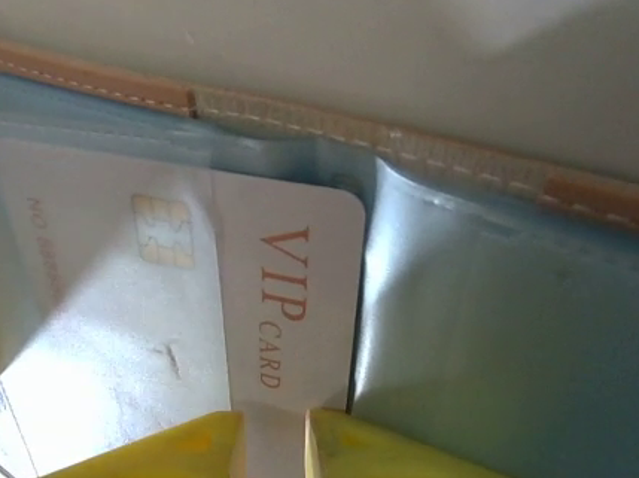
teleop check: sideways distance from claw to the white credit card seen at 294,283?
Answer:
right: 0.2 cm
Vertical misalignment, gripper frame, to the white credit card seen at 294,283: how much and which way?
Answer:
up: 3.1 cm
